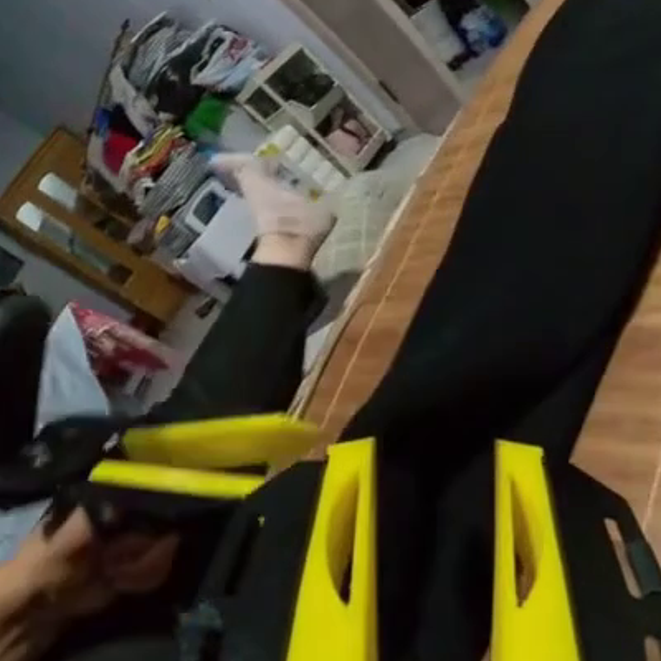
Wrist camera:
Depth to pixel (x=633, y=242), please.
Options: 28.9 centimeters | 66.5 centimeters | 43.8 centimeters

28.9 centimeters

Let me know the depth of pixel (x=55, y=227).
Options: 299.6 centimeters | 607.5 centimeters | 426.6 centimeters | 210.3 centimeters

426.6 centimeters

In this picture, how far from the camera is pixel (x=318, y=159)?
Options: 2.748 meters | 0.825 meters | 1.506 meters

2.748 meters

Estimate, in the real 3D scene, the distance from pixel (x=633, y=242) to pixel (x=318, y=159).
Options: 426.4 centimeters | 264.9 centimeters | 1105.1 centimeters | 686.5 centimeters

264.9 centimeters

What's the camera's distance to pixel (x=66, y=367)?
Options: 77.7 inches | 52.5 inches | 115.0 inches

52.5 inches

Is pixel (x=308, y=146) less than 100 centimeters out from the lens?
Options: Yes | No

No

